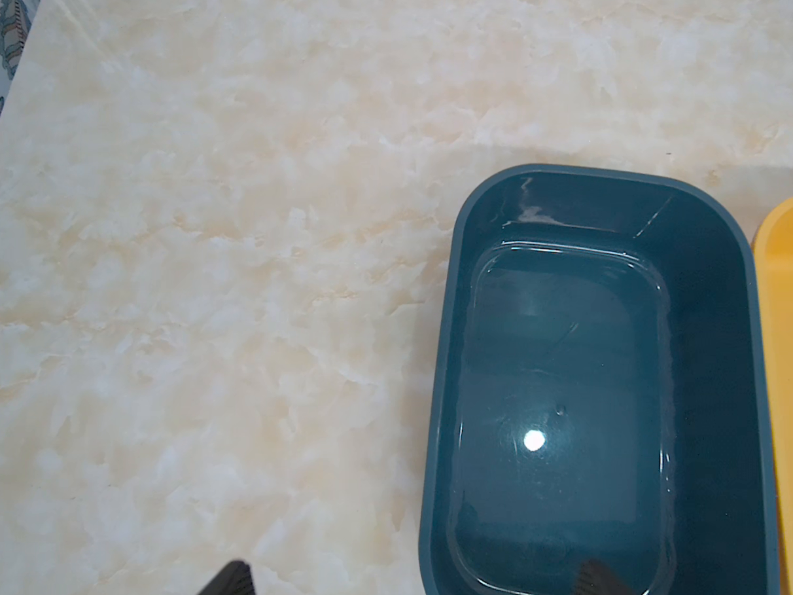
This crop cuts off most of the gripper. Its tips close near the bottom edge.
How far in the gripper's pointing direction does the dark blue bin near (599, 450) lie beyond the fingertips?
15.3 cm.
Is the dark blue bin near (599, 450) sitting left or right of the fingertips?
Right.
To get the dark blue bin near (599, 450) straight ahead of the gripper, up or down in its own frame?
Down.
